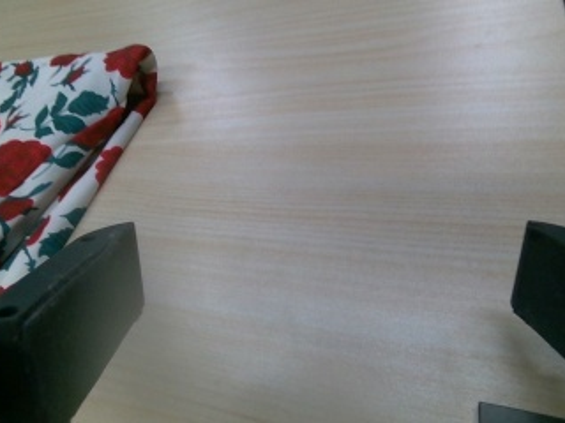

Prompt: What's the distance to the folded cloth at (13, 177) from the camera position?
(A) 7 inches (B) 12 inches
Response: (A) 7 inches

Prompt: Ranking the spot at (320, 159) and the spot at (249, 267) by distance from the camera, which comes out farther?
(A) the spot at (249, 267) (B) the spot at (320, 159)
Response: (B) the spot at (320, 159)

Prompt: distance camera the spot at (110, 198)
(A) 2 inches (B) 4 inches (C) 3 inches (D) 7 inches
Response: (D) 7 inches

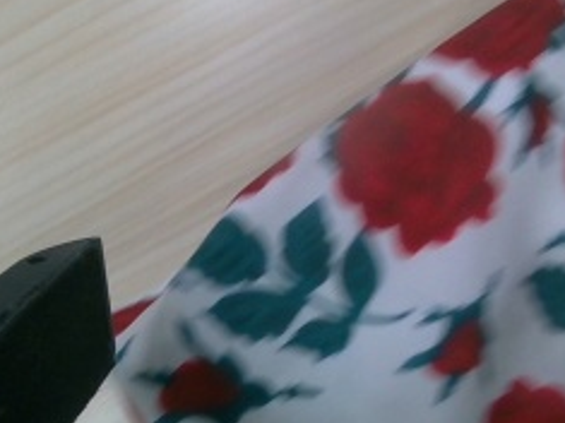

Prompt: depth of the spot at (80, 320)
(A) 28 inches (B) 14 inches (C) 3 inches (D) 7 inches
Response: (C) 3 inches

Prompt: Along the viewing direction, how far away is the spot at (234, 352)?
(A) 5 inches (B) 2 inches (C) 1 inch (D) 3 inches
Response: (A) 5 inches

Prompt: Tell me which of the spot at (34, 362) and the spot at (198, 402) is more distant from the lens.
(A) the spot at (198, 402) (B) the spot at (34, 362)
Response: (A) the spot at (198, 402)

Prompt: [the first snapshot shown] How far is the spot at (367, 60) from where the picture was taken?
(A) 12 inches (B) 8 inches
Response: (B) 8 inches

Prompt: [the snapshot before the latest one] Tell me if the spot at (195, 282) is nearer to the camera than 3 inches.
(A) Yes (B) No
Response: (B) No

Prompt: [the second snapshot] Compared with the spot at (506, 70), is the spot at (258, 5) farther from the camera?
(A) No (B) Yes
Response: (B) Yes

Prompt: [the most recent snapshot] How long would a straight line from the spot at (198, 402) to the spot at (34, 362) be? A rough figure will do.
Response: 2 inches.

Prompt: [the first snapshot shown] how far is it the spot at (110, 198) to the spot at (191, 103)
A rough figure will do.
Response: 3 inches.

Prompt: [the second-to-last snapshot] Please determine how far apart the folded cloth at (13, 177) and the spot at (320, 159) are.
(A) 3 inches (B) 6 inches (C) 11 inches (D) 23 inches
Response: (B) 6 inches

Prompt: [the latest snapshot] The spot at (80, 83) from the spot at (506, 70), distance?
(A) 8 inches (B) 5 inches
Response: (B) 5 inches

